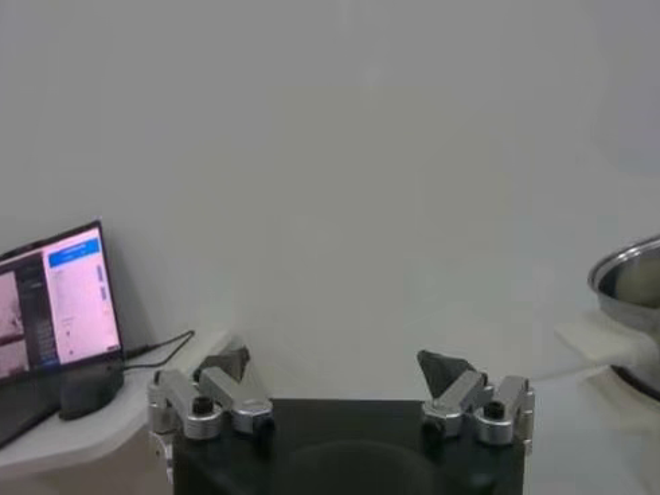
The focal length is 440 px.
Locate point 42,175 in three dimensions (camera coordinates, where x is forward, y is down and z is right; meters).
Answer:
(0.796, -0.132, -0.531)

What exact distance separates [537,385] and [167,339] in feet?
2.05

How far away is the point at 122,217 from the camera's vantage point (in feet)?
2.56

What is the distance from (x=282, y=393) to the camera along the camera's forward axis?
769mm

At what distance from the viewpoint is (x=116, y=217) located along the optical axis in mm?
782

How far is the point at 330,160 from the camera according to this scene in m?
0.70

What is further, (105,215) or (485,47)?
(105,215)

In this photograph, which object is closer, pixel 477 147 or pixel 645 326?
pixel 645 326

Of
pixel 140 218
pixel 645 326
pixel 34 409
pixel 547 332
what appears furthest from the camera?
pixel 140 218

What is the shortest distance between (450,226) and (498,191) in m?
0.08

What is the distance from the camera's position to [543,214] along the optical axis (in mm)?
652

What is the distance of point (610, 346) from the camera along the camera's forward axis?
0.34 m

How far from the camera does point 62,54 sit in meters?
0.75

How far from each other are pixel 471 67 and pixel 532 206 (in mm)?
220

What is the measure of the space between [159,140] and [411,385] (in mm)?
589

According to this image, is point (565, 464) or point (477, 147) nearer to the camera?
point (565, 464)

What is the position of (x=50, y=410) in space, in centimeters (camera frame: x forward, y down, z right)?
(57.5, 21.8, -37.4)

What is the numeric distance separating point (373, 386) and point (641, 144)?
53.1cm

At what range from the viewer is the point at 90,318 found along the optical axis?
0.76 metres

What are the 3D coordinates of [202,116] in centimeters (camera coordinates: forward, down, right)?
(72.6, -21.6, -21.2)

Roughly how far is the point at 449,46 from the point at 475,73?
0.176 ft

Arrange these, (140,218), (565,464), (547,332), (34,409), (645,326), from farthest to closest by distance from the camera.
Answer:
(140,218) → (547,332) → (34,409) → (565,464) → (645,326)

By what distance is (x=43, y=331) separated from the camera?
77.5cm
